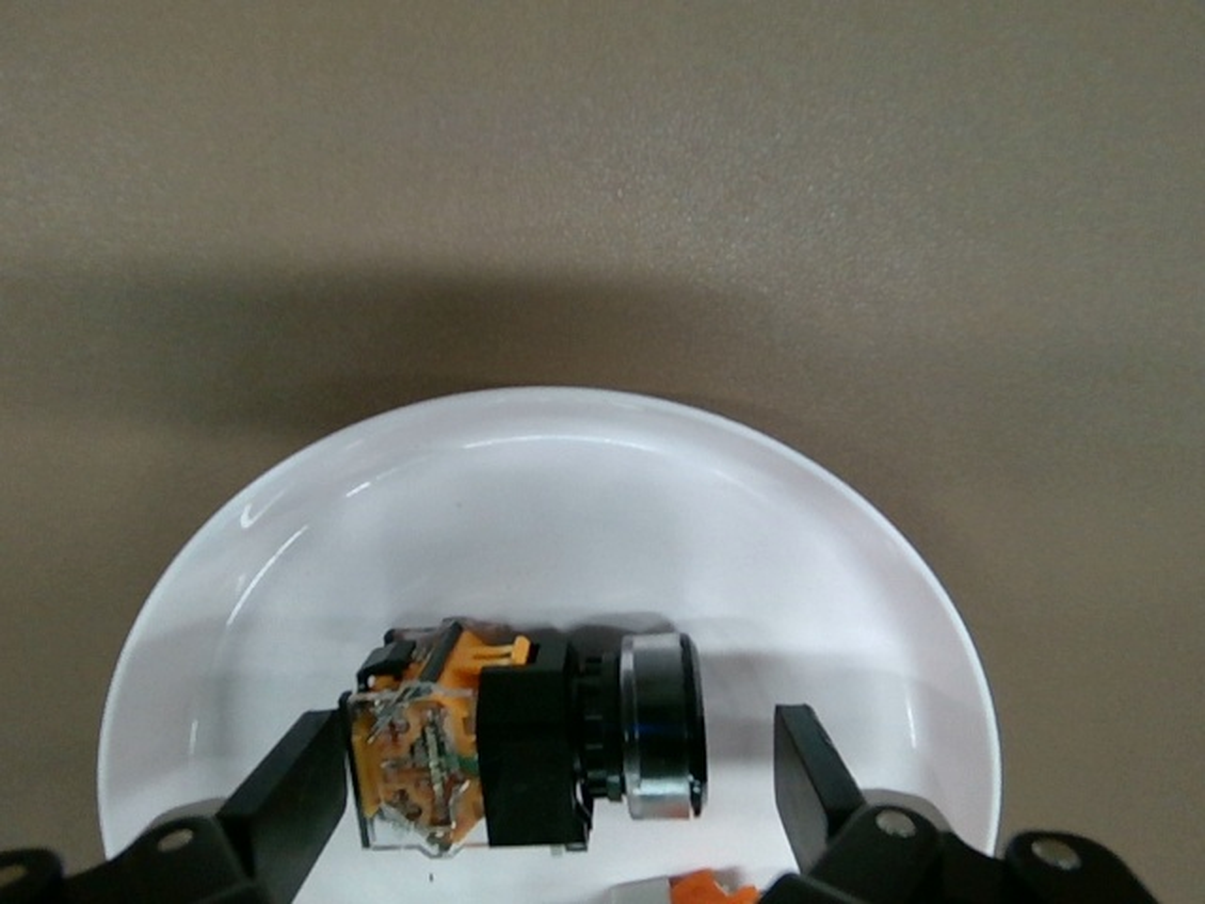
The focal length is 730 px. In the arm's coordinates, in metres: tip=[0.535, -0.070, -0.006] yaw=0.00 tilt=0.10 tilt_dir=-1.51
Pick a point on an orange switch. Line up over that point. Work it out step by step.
Orange switch: at (507, 735)
Spot straight below the gripper: (558, 720)
Gap right in the picture ≈ -0.007 m
Gap up in the picture ≈ 0.015 m, ignoring height (the point only appears below the landing spot because of the viewpoint)
Picture right, in the arm's axes = (cos(yaw), sin(yaw)) = (cos(0.00), sin(0.00)) = (1.000, 0.000)
Picture up, in the arm's axes = (-sin(yaw), cos(yaw)) = (0.000, 1.000)
Move = gap right × picture right + gap up × picture up = -0.007 × (1.000, 0.000) + 0.015 × (0.000, 1.000) = (-0.007, 0.015) m
Goal = tip + move = (0.535, -0.070) + (-0.007, 0.015) = (0.528, -0.055) m
Length of the move = √((-0.007)² + 0.015²) = 0.017 m
Lined up before moving (within 0.02 m)? 0.017 < 0.02, so yes
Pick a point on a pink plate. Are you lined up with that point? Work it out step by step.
Pink plate: at (545, 490)
Spot straight below the gripper: (558, 720)
Gap right in the picture ≈ -0.001 m
Gap up in the picture ≈ 0.055 m
Picture right, in the arm's axes = (cos(yaw), sin(yaw)) = (cos(0.00), sin(0.00)) = (1.000, 0.000)
Picture up, in the arm's axes = (-sin(yaw), cos(yaw)) = (0.000, 1.000)
Move = gap right × picture right + gap up × picture up = -0.001 × (1.000, 0.000) + 0.055 × (0.000, 1.000) = (-0.001, 0.055) m
Goal = tip + move = (0.535, -0.070) + (-0.001, 0.055) = (0.534, -0.015) m
Length of the move = √((-0.001)² + 0.055²) = 0.055 m
Lined up (within 0.02 m)? 0.055 ≥ 0.02, so no
